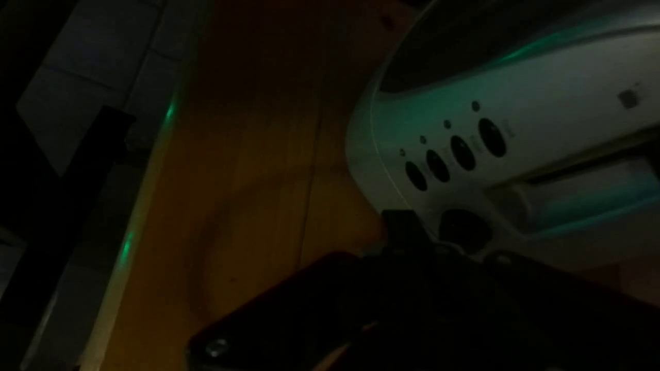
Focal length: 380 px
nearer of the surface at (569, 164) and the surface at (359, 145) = surface at (569, 164)
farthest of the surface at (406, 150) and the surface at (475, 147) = surface at (406, 150)
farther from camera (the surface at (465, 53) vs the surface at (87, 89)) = surface at (87, 89)
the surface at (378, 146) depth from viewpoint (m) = 0.200
